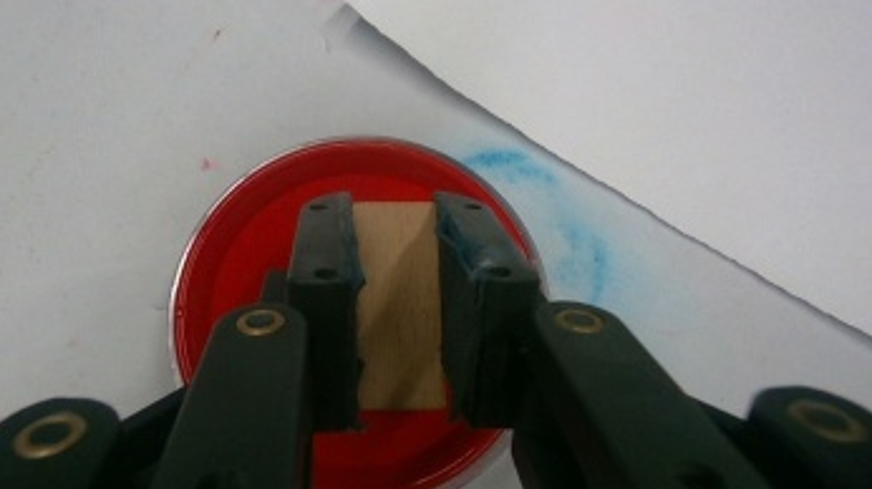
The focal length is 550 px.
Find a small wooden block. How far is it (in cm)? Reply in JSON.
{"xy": [401, 384], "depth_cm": 9.8}
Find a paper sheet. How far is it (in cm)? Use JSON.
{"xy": [701, 84], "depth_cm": 13.4}
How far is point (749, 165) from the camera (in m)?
0.129
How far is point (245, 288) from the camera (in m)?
0.115
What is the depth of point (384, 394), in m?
0.098
